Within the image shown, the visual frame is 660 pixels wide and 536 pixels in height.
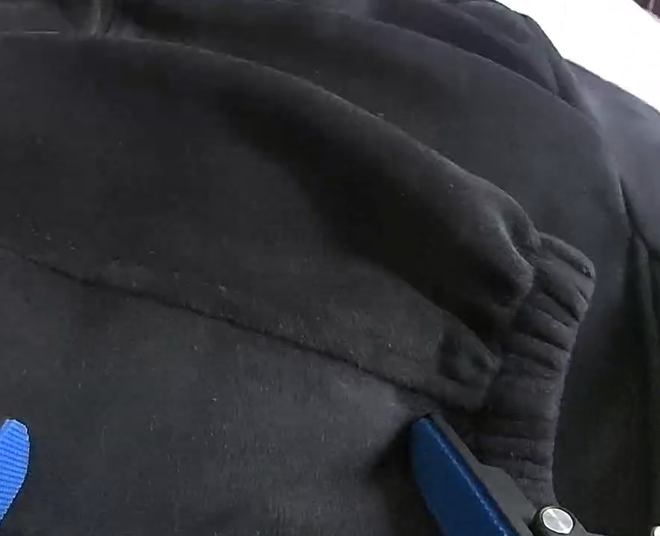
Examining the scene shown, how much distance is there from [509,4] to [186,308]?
39.2cm

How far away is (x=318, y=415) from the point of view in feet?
0.36

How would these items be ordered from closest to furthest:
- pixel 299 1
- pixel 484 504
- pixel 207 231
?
pixel 484 504, pixel 207 231, pixel 299 1

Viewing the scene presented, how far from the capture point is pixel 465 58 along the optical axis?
0.577 ft

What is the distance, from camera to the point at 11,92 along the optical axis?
0.13 m

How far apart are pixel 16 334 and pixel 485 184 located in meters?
0.14

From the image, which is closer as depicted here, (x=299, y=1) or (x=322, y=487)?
(x=322, y=487)

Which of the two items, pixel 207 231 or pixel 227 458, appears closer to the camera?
pixel 227 458

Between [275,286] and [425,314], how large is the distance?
0.04 meters

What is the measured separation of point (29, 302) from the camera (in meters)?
0.11

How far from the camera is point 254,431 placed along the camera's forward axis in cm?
10.4

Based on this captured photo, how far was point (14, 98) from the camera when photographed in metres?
0.13

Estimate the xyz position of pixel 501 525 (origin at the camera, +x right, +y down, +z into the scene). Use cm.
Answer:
(3.5, 4.7, 7.5)

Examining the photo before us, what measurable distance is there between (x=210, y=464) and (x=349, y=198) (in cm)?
7.9

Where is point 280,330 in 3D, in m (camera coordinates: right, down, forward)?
(-0.012, 0.016, 0.116)

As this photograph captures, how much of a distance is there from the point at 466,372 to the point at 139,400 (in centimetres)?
8.5

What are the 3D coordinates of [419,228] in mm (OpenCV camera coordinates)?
(25, -11, 127)

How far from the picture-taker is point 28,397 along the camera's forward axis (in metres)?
0.10

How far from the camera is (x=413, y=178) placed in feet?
0.42

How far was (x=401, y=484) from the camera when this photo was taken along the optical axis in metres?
0.11

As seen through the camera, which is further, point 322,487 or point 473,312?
point 473,312

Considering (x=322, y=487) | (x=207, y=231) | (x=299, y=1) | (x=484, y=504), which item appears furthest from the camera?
(x=299, y=1)
